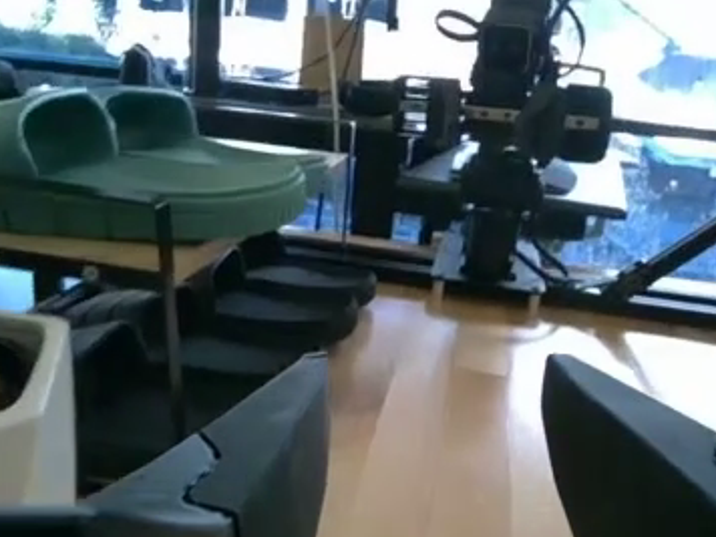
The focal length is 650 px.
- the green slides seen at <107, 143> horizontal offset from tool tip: Left 17.9 centimetres.
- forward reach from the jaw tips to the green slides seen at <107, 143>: 30.4 centimetres.
